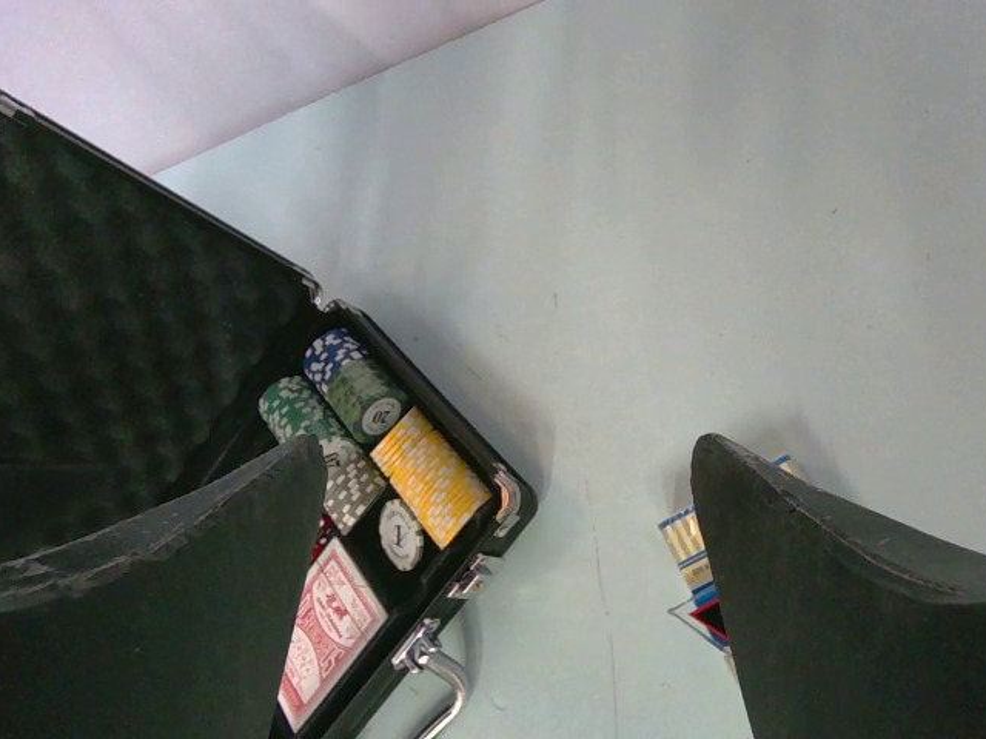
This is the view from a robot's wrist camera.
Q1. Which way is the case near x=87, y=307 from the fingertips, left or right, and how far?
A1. 24.7cm left

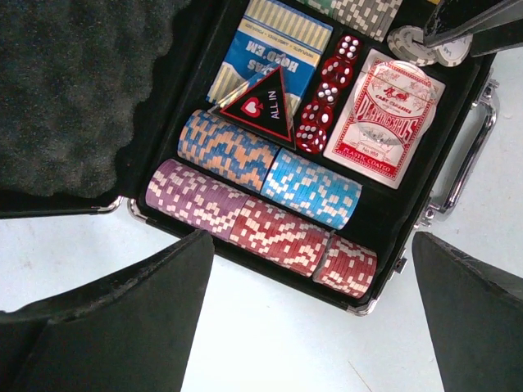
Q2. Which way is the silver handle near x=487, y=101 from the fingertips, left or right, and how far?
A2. 13.6cm right

